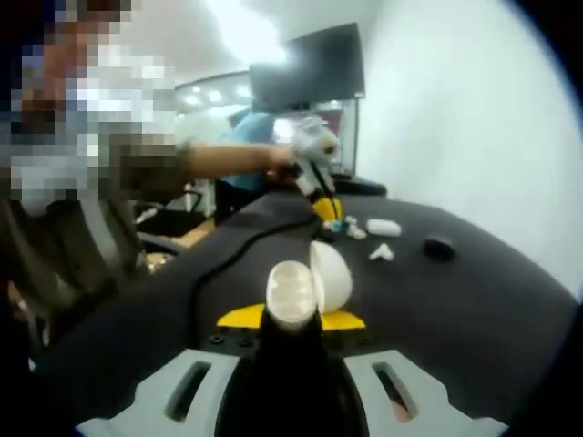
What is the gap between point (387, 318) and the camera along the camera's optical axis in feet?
0.397

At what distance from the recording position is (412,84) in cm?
74.3

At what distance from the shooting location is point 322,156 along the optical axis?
1.116 ft

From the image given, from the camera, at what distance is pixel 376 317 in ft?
0.404

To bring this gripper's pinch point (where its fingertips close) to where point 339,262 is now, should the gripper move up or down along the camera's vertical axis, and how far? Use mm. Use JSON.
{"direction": "up", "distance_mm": 31}

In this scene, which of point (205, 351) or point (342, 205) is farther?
point (342, 205)

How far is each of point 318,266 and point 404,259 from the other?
0.552 feet

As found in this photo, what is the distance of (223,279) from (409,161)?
115.9 centimetres

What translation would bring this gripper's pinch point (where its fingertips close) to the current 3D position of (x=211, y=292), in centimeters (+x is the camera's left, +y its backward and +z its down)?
(7.9, -1.7, 0.7)

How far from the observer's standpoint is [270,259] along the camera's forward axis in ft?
0.688

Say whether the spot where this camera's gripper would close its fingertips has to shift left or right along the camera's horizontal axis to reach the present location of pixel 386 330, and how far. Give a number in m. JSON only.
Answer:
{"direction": "right", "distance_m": 0.057}

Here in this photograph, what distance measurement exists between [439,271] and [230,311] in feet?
0.766

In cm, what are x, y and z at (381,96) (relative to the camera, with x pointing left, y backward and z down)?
(-75.4, -125.6, -103.4)

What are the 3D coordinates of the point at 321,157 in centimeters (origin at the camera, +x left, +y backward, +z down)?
(-5.4, -34.1, -11.5)

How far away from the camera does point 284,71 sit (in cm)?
75.0

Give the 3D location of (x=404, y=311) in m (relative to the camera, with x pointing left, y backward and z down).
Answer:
(-0.093, -0.125, 0.076)

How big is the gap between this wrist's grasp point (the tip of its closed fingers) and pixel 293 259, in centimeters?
8.9

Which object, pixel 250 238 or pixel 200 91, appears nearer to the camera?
pixel 250 238

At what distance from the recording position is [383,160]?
1.377m

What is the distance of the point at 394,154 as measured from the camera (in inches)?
45.22

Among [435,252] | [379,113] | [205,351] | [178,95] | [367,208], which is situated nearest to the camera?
[205,351]

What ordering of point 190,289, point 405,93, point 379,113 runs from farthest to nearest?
point 379,113
point 405,93
point 190,289

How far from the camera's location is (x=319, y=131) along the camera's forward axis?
1.017 feet

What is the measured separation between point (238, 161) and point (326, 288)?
1.070 ft

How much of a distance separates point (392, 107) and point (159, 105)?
3.005 metres

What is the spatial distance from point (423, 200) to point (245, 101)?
243.6 cm
